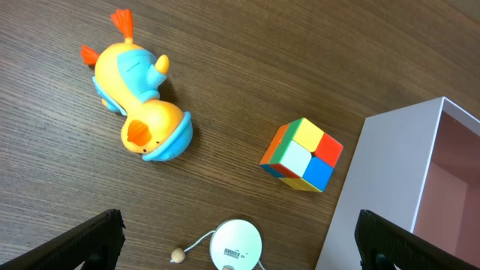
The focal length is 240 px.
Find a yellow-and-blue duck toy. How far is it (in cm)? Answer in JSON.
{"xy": [157, 130], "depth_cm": 18.5}
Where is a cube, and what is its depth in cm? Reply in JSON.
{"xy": [302, 154], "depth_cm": 21.6}
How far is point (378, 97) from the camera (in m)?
0.317
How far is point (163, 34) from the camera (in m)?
0.249
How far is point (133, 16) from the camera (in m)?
0.243
